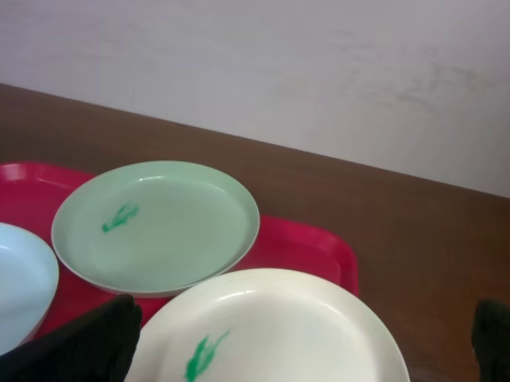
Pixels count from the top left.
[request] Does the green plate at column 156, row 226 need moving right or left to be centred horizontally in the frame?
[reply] right
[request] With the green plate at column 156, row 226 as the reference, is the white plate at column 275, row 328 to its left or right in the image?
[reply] right
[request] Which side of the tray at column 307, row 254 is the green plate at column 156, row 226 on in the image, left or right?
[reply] left
